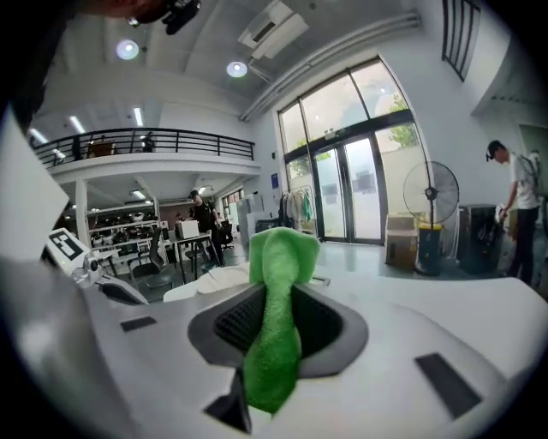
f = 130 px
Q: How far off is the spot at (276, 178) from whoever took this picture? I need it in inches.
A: Maybe 155.5 in.
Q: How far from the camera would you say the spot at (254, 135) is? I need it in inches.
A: 177.1 in or so.
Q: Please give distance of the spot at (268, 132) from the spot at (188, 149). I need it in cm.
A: Looks like 262.3 cm.
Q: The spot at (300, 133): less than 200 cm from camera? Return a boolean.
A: False
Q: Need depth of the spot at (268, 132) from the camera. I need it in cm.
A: 396.6 cm or so.
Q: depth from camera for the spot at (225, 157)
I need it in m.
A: Roughly 3.568 m from the viewpoint.
